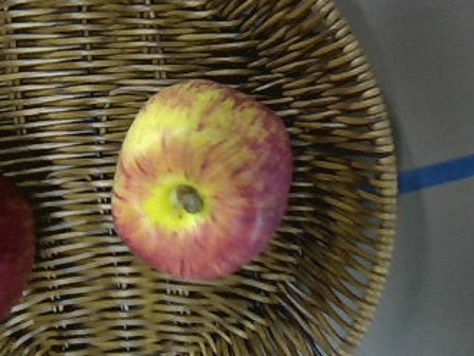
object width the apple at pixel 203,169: 0.063 m
